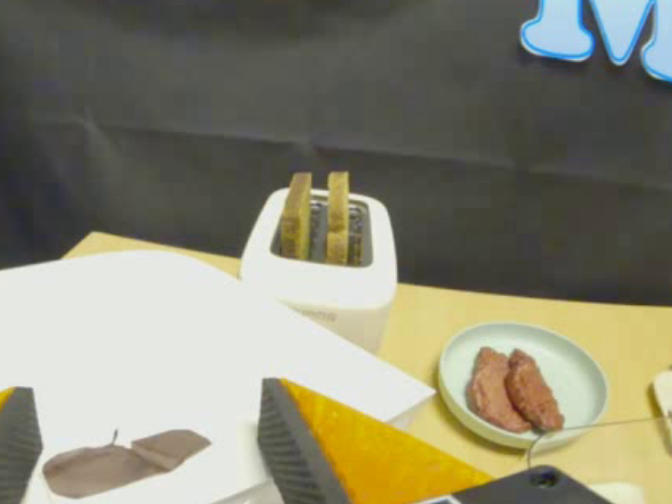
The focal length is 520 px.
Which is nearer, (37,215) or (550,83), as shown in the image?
(550,83)

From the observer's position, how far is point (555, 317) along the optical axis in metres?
0.677

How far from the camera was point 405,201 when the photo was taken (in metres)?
0.639

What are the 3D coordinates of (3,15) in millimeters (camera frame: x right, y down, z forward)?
(-438, -374, 514)

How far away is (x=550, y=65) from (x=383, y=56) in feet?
0.715

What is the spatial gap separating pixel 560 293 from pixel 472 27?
418 millimetres

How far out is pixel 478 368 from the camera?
0.530m

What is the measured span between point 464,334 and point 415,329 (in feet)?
0.206

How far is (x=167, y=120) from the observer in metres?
0.593

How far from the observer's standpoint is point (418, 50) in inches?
21.68

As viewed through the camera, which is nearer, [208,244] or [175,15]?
[175,15]

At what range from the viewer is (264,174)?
625mm

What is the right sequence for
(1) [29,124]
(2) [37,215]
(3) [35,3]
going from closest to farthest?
1. (3) [35,3]
2. (1) [29,124]
3. (2) [37,215]

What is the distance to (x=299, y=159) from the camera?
615 millimetres

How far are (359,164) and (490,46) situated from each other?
9.10 inches

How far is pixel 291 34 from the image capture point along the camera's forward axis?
1.776ft

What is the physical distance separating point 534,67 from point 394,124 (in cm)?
20.0

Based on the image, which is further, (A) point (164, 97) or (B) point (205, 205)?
(B) point (205, 205)

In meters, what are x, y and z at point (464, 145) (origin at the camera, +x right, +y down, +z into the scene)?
(0.165, -0.137, 0.603)

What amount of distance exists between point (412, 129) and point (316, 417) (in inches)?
20.50

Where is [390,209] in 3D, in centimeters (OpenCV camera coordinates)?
(7.0, -5.9, 64.5)

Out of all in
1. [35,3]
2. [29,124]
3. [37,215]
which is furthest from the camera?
[37,215]

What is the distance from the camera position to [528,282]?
2.258 ft
